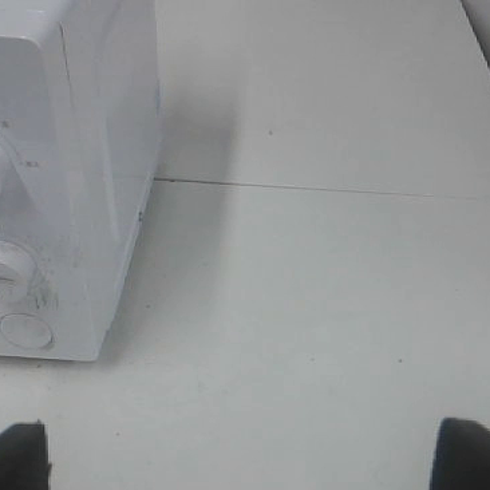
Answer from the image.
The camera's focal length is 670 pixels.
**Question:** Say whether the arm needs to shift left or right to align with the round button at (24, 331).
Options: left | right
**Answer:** left

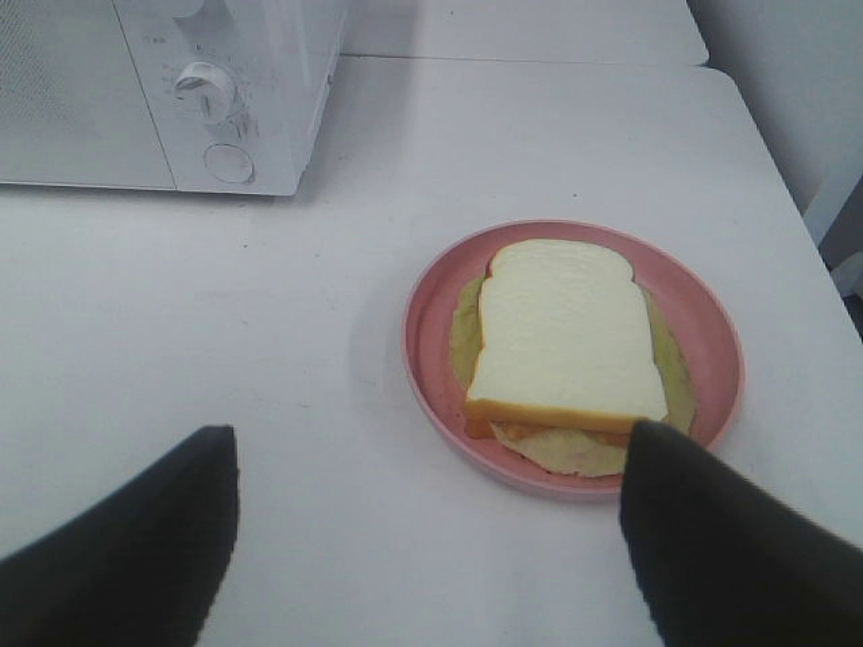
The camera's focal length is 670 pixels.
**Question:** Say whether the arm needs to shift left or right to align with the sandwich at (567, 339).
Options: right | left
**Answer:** right

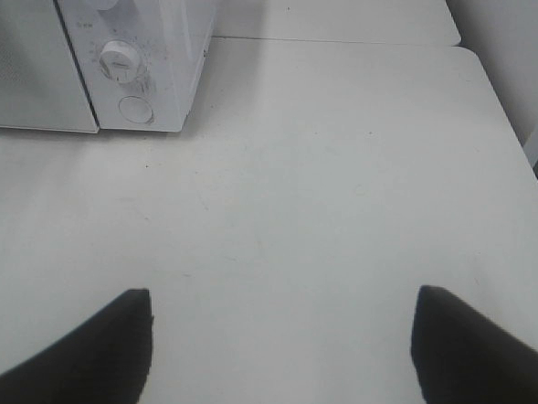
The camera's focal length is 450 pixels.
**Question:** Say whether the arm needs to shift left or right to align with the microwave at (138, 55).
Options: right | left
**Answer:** left

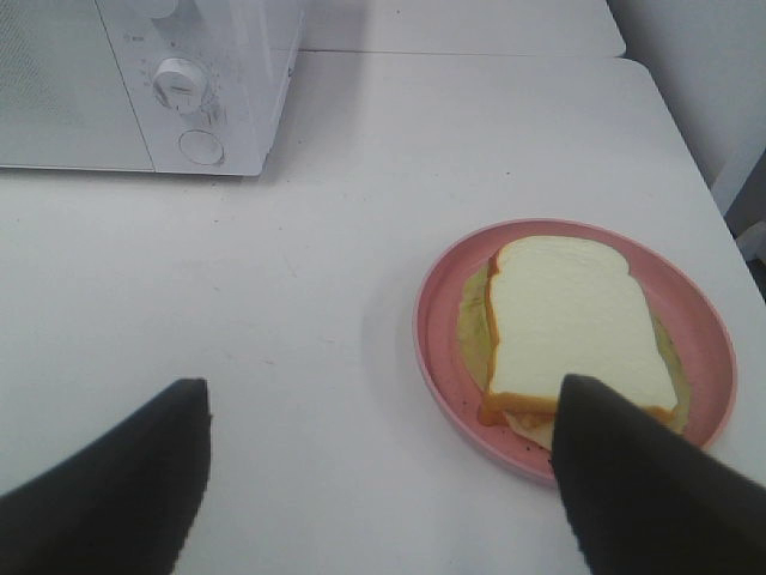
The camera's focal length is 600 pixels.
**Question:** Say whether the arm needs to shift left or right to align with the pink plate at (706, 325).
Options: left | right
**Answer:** right

